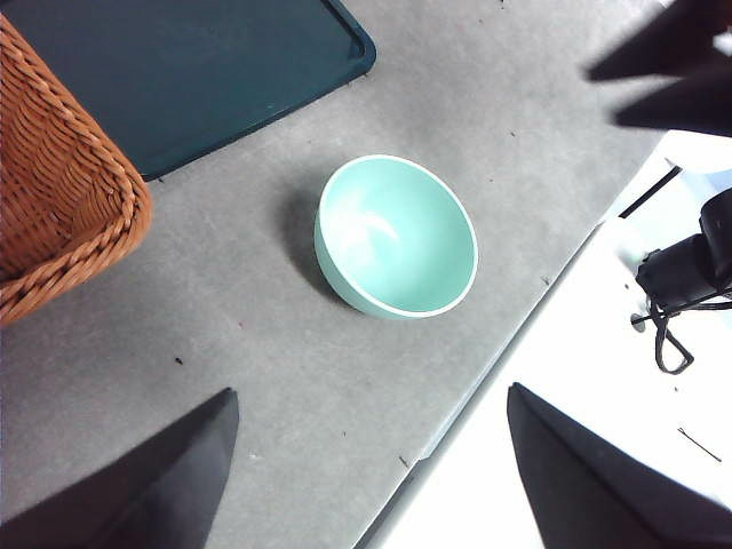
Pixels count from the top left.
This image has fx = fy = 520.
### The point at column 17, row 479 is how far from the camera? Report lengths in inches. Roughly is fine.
10in.

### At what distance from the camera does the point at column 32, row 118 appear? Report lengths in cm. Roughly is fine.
The camera is 28cm from the point at column 32, row 118.

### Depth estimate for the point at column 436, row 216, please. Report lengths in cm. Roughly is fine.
It's about 39cm away.

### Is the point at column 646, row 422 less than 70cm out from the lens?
yes

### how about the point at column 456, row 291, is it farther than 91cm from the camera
no

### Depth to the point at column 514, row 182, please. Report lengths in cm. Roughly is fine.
I'd say 51cm.

